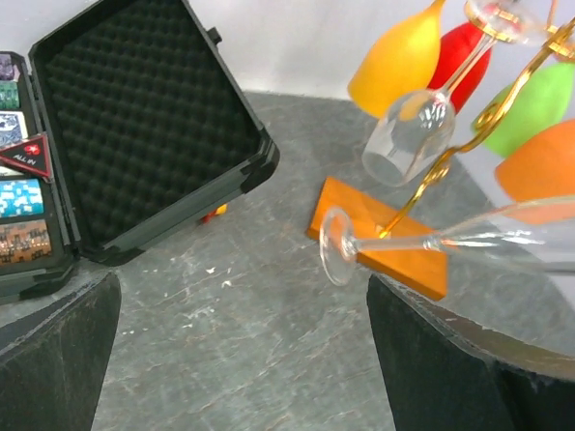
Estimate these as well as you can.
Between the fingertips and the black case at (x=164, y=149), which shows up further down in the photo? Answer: The fingertips
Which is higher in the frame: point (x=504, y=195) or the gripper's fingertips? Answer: Point (x=504, y=195)
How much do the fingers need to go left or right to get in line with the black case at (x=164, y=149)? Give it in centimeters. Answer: Left 8.6 centimeters
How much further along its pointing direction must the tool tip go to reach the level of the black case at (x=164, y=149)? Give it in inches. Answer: 10.1 inches
